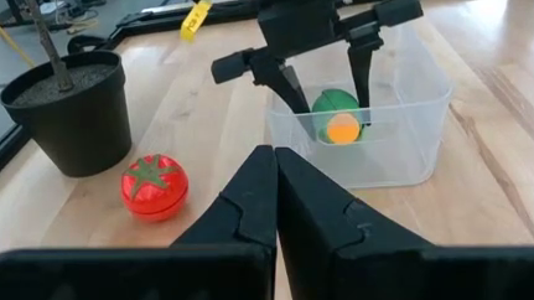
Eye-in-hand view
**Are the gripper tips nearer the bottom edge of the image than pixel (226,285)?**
No.

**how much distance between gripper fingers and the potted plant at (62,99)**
29.6 centimeters.

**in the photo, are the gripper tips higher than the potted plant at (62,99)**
No.

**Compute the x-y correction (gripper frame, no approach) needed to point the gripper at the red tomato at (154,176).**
Left: 8.1 centimeters and down: 11.5 centimeters.

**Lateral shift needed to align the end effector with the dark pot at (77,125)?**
Left: 16.3 centimeters.

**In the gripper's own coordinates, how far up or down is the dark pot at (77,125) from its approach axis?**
Down: 9.6 centimeters.

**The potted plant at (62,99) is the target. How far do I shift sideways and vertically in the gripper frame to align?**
Left: 16.8 centimeters and down: 6.6 centimeters.

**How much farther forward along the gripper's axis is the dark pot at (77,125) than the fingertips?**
24.4 centimeters.

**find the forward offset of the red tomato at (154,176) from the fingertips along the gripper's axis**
18.6 centimeters.

